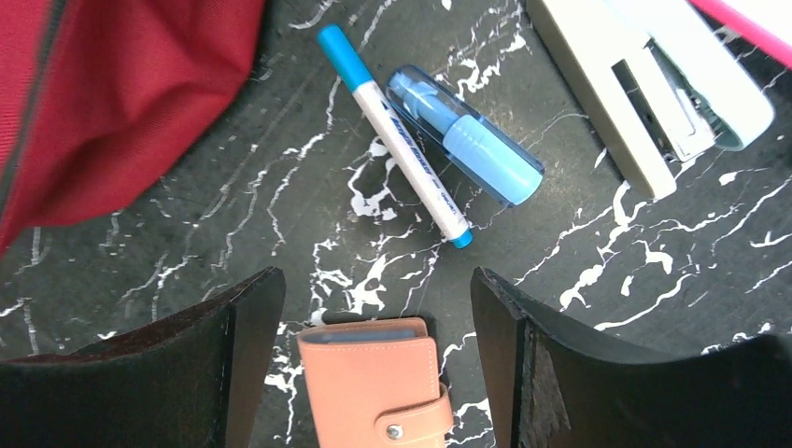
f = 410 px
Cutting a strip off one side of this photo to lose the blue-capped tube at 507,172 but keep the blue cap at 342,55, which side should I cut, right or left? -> Right
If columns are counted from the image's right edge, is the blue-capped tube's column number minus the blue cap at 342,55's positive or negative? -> Negative
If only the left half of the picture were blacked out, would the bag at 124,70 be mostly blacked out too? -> Yes
